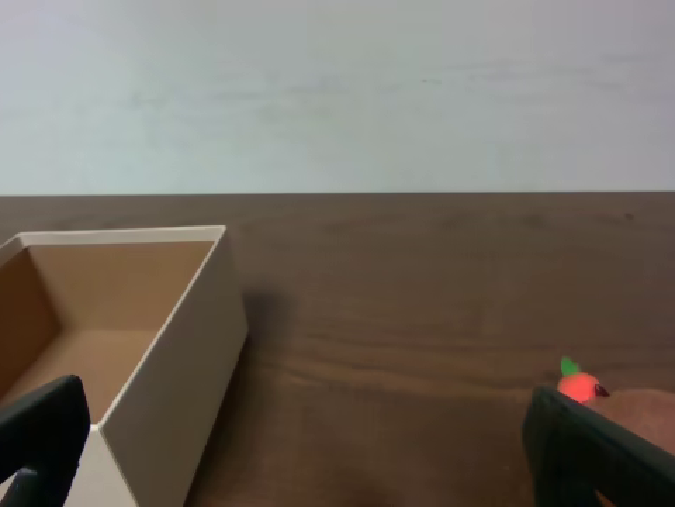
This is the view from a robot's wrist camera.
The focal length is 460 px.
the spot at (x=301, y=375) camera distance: 33.9 cm.
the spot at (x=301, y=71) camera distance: 54.1 cm.
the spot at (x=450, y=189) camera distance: 59.7 cm.
